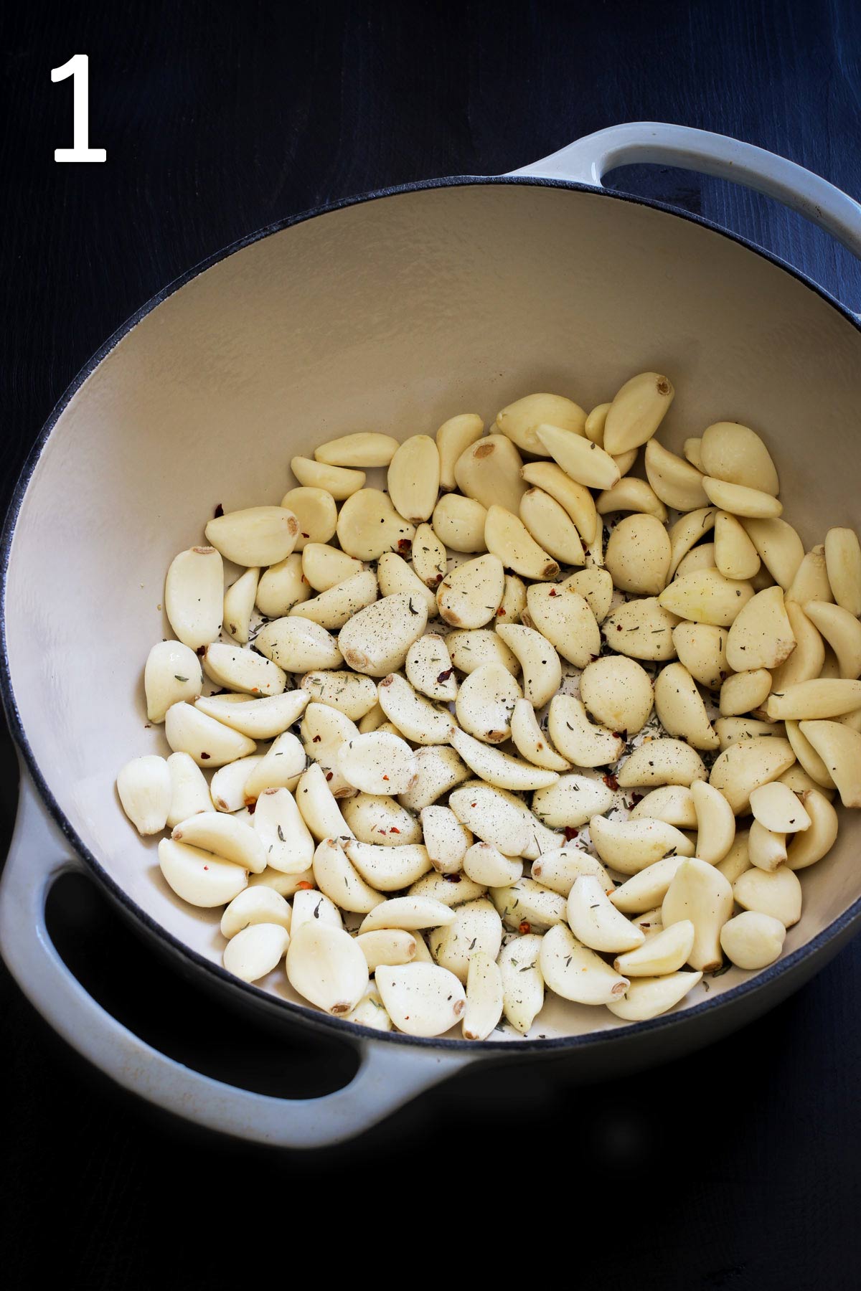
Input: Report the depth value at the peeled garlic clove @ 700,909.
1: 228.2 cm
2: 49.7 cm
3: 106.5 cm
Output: 2: 49.7 cm
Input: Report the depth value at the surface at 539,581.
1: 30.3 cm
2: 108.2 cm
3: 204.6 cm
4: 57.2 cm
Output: 4: 57.2 cm
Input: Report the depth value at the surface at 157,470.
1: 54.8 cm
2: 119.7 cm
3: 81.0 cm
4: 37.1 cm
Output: 1: 54.8 cm
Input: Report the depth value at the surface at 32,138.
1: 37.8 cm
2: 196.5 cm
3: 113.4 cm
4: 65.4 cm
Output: 4: 65.4 cm
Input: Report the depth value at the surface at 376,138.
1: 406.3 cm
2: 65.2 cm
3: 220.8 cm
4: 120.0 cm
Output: 2: 65.2 cm
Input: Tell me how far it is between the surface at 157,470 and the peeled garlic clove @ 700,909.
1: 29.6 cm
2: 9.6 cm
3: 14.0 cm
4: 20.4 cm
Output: 4: 20.4 cm
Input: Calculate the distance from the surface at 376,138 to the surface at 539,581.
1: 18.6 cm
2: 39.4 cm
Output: 1: 18.6 cm
